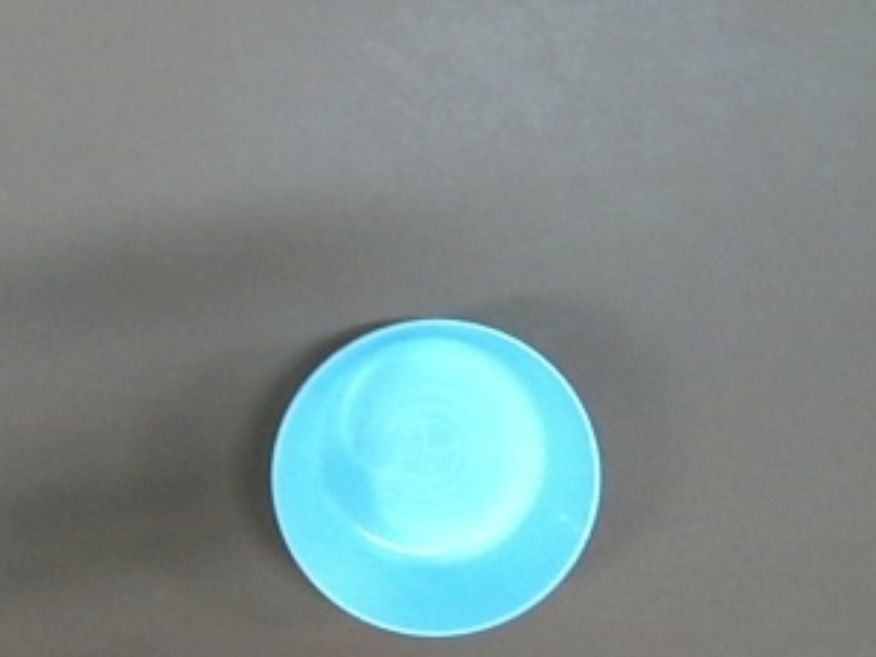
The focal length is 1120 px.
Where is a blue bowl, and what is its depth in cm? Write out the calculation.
Position in the image: (436, 474)
Edge pixels: (272, 478), (600, 478)
Span in pixels = 600 - 272 = 328 px
True span: about 12.3 cm
Depth = focal length * true span / span in pixels = 1120 * 12.3 / 328 = 42.0 cm
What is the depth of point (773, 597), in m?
0.454
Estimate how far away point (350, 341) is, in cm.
44.6
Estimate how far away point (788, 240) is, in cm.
43.5
